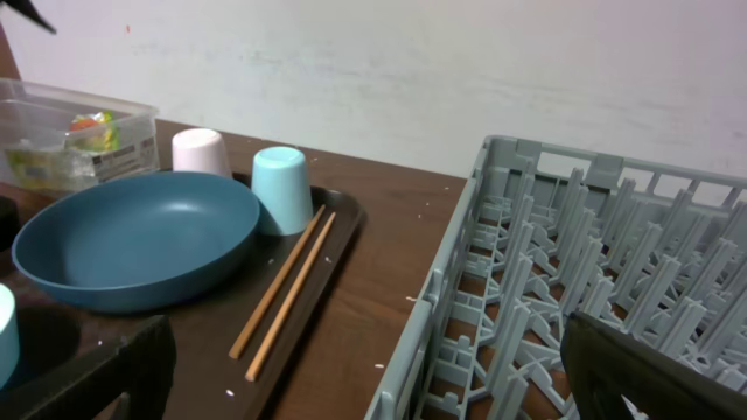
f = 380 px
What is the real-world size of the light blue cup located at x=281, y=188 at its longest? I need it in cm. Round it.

10cm

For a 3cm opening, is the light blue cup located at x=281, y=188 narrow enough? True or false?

false

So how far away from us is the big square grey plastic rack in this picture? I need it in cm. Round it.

37cm

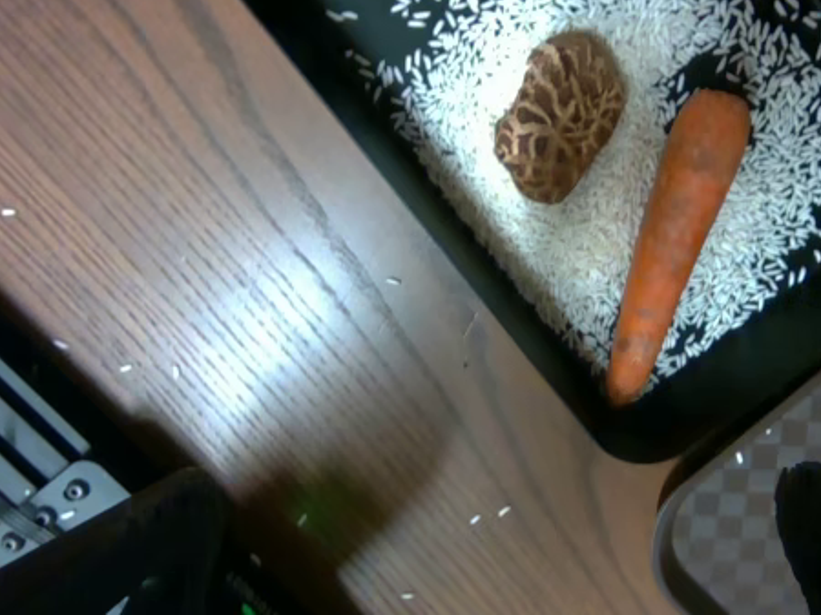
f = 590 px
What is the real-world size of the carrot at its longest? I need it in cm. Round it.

13cm

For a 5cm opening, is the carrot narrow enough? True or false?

true

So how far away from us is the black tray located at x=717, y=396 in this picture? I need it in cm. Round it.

26cm

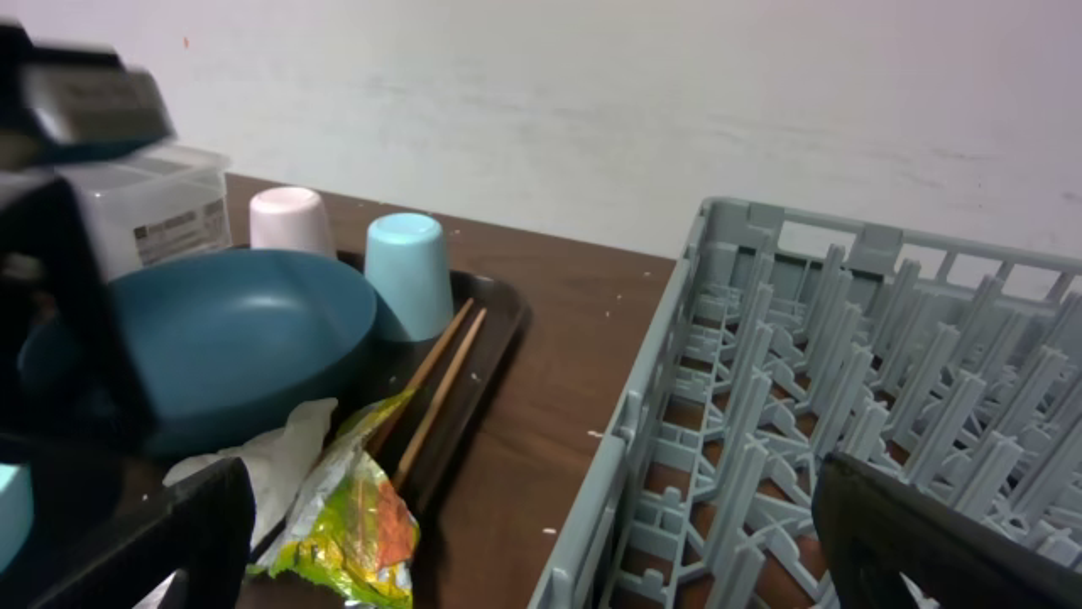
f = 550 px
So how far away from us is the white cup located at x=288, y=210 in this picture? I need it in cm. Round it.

44cm

